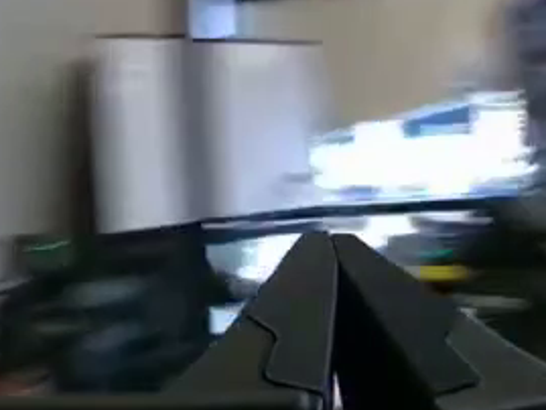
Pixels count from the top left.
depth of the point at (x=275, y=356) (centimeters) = 7
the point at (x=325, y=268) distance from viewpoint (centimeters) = 9
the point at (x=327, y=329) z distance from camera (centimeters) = 7
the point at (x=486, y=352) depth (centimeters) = 7
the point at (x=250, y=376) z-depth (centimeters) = 6
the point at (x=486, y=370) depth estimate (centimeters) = 6
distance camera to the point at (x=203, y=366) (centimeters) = 6
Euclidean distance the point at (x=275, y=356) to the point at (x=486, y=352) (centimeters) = 2
